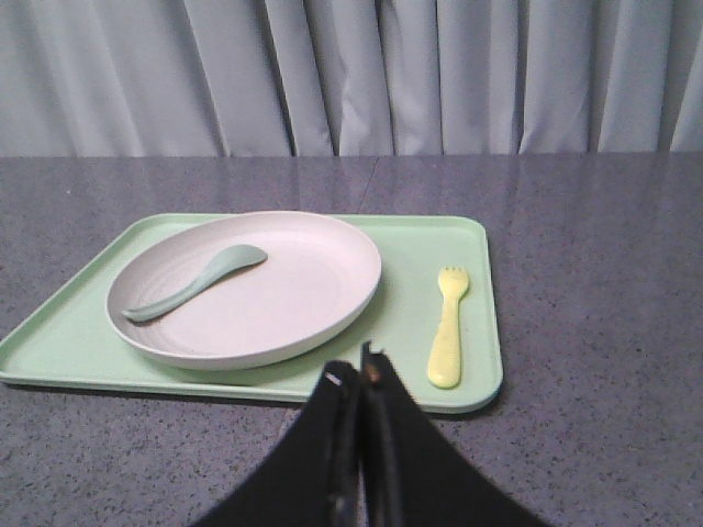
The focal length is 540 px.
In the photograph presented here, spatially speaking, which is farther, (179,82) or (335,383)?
(179,82)

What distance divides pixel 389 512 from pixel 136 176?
2.573 feet

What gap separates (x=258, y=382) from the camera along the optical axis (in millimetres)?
377

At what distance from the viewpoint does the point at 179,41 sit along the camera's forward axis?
2.481 feet

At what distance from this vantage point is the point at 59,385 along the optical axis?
1.276 ft

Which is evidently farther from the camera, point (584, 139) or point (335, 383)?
point (584, 139)

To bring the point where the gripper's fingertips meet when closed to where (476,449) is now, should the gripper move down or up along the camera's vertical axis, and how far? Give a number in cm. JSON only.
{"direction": "down", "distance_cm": 8.4}

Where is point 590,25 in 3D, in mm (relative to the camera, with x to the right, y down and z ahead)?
(291, -270, 655)

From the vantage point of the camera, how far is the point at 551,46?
0.67 metres

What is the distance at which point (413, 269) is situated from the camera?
0.49m

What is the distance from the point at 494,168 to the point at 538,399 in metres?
0.41

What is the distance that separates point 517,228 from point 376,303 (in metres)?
0.19

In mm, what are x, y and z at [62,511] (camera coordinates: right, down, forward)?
(-159, 145, 304)

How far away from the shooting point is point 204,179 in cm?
74.3

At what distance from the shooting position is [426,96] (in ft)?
2.41

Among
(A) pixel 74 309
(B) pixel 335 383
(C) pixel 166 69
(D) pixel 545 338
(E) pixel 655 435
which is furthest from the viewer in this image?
(C) pixel 166 69

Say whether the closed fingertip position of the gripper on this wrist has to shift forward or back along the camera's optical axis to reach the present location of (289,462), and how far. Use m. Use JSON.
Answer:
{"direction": "back", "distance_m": 0.041}

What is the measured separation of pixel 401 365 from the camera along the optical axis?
0.39m

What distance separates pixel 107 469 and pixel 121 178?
1.742ft

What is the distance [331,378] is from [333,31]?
0.70 meters

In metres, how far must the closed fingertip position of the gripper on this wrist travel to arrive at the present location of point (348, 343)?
0.30

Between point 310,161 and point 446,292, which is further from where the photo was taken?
point 310,161

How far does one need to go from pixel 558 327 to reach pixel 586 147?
0.40 metres

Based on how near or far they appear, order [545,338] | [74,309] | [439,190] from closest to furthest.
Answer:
[545,338]
[74,309]
[439,190]

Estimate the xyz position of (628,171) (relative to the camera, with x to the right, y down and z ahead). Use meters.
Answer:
(0.340, -0.096, 0.661)

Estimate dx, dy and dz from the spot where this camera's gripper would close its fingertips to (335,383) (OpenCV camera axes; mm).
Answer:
(-5, -8, -18)

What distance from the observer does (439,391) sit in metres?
0.36
